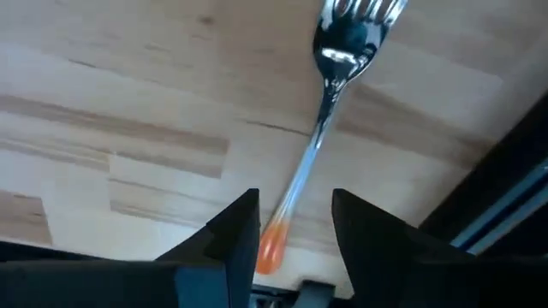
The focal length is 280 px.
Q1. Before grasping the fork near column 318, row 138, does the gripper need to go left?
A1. no

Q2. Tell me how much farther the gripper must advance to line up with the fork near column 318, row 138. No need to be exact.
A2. 3 centimeters forward.

